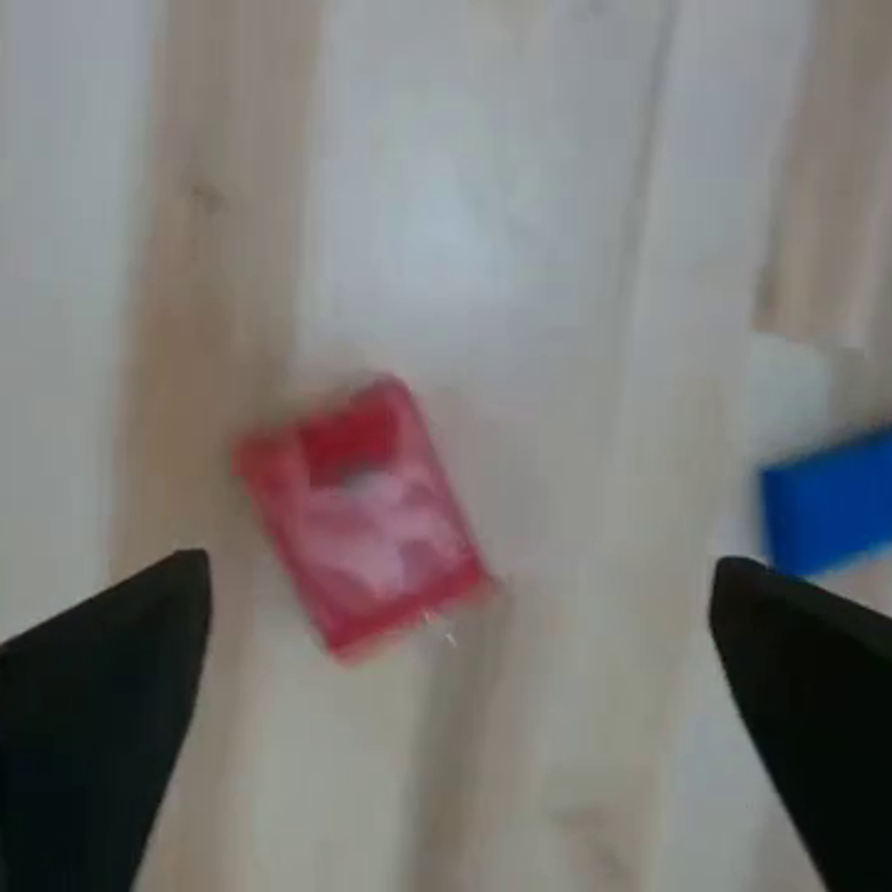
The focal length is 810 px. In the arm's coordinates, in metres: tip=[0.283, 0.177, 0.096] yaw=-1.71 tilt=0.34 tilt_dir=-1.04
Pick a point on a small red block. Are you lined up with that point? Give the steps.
Small red block: at (358, 516)
Going straight down, the gripper lands at: (343, 477)
Offset right in the picture: about 0.003 m
Offset up in the picture: about -0.010 m
Picture right, in the arm's axes = (cos(yaw), sin(yaw)) = (cos(-1.71), sin(-1.71)) = (-0.139, -0.990)
Picture up, in the arm's axes = (-sin(yaw), cos(yaw)) = (0.990, -0.139)
Move = offset right * picture right + offset up * picture up = 0.003 * (-0.139, -0.990) + (-0.010) * (0.990, -0.139) = (-0.010, -0.002) m
Goal = tip + move = (0.283, 0.177) + (-0.010, -0.002) = (0.273, 0.175) m
Length of the move = sqrt((-0.010)^2 + (-0.002)^2) = 0.010 m
Lined up (within 0.02 m)? 0.010 < 0.02, so yes
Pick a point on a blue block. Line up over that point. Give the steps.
Blue block: at (856, 491)
Going straight down, the gripper lands at: (343, 477)
Offset right in the picture: about 0.163 m
Offset up in the picture: about -0.015 m
Picture right, in the arm's axes = (cos(yaw), sin(yaw)) = (cos(-1.71), sin(-1.71)) = (-0.139, -0.990)
Picture up, in the arm's axes = (-sin(yaw), cos(yaw)) = (0.990, -0.139)
Move = offset right * picture right + offset up * picture up = 0.163 * (-0.139, -0.990) + (-0.015) * (0.990, -0.139) = (-0.038, -0.159) m
Goal = tip + move = (0.283, 0.177) + (-0.038, -0.159) = (0.245, 0.018) m
Length of the move = sqrt((-0.038)^2 + (-0.159)^2) = 0.163 m
Lined up before the move (within 0.02 m)? 0.163 >= 0.02, so no
